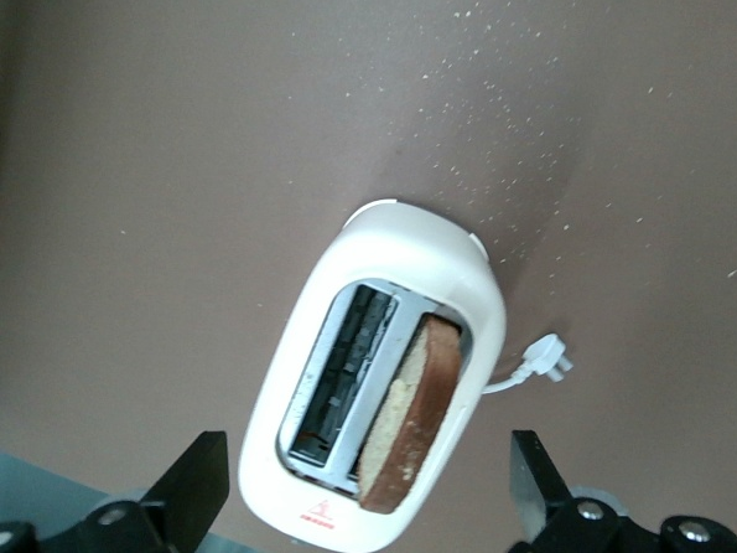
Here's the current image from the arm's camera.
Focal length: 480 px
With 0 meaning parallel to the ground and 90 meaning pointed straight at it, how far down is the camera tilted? roughly 73°
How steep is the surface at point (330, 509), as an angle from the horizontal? roughly 11°
